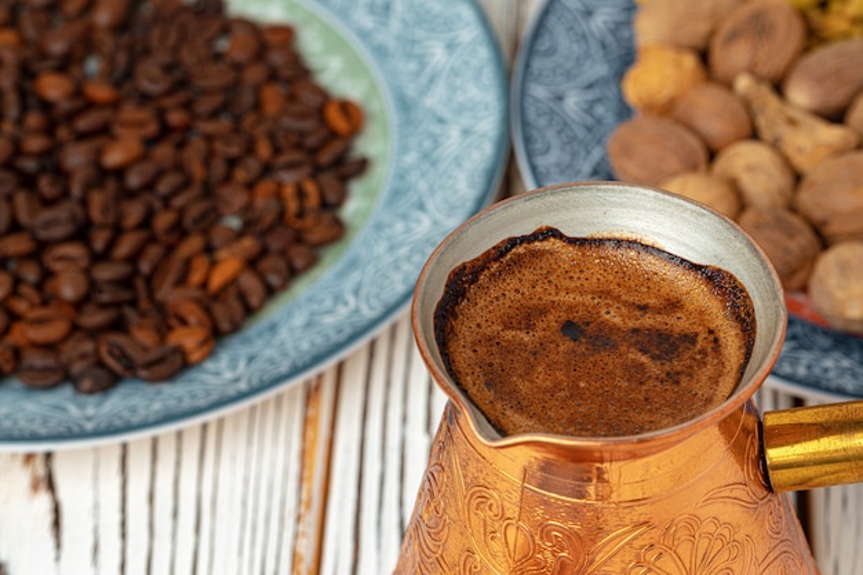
* **the surface at (x=644, y=480) or the roasted coffee bean located at (x=58, y=221) in front:** The surface at (x=644, y=480).
* **viewer distance to the nutmeg located at (x=654, y=150):** 339 mm.
* **the surface at (x=643, y=262) distance to camera:** 239 mm.
* **range to the surface at (x=193, y=102):** 382 mm.
* **the surface at (x=752, y=446) distance to camera:** 230 mm.
